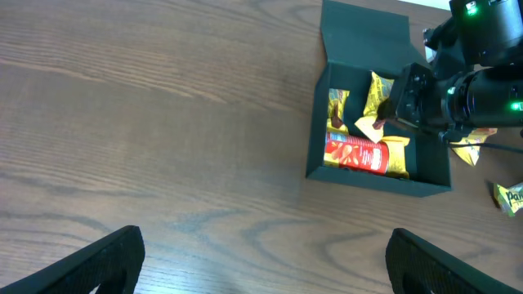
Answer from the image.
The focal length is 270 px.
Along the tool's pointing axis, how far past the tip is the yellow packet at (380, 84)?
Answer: 33.3 cm
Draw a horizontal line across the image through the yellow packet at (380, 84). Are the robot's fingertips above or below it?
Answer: below
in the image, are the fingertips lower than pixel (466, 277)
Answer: no
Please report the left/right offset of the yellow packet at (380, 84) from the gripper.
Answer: 17.8 cm right
